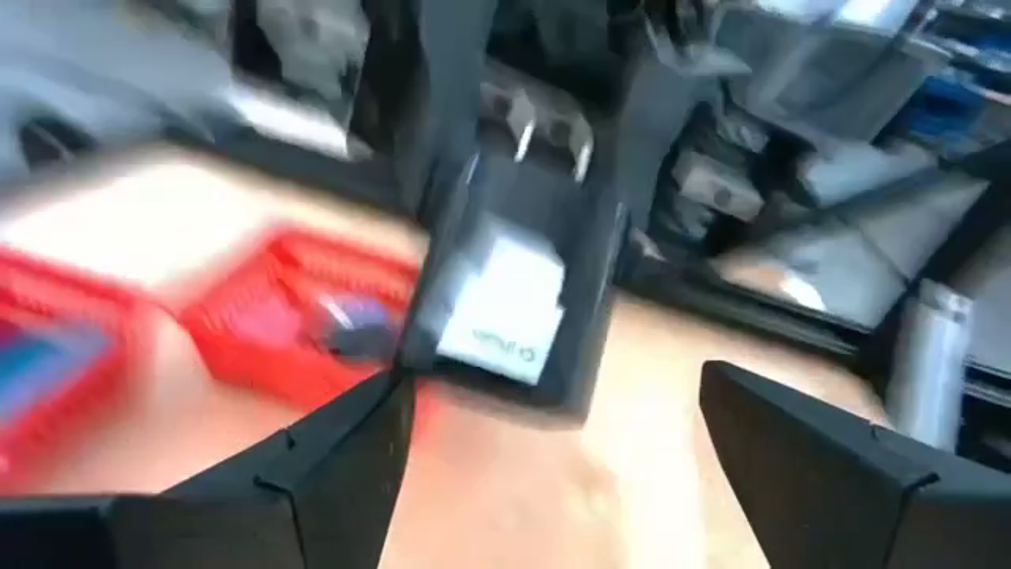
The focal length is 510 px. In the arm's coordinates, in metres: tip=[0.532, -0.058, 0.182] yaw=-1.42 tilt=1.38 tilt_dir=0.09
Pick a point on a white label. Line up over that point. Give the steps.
White label: at (504, 323)
Going straight down, the gripper lands at: (557, 379)
Error right in the image ≈ -0.014 m
Error up in the image ≈ -0.001 m
Image right, in the arm's axes = (cos(yaw), sin(yaw)) = (cos(-1.42), sin(-1.42)) = (0.150, -0.989)
Image up, in the arm's axes = (-sin(yaw), cos(yaw)) = (0.989, 0.150)
Move = error right * image right + error up * image up = -0.014 * (0.150, -0.989) + (-0.001) * (0.989, 0.150) = (-0.003, 0.014) m
Target = tip + move = (0.532, -0.058) + (-0.003, 0.014) = (0.529, -0.044) m
Distance to move = sqrt((-0.003)^2 + 0.014^2) = 0.014 m
Already lined up (within 0.02 m)? 0.014 < 0.02, so yes
